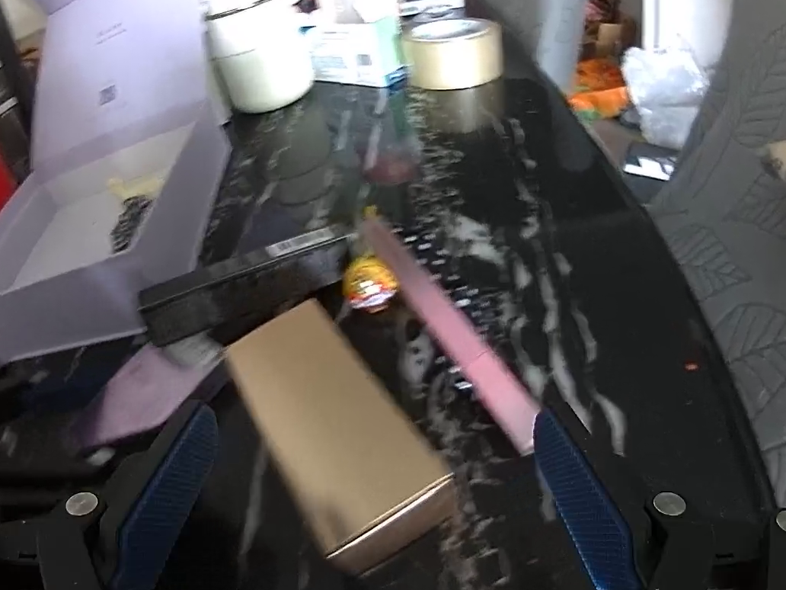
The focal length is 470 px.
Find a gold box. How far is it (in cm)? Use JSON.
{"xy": [366, 479], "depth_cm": 13.5}
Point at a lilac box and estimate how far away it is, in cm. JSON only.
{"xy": [125, 111], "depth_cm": 38.9}
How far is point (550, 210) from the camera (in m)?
0.269
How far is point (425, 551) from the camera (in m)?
0.148
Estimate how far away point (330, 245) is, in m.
0.245
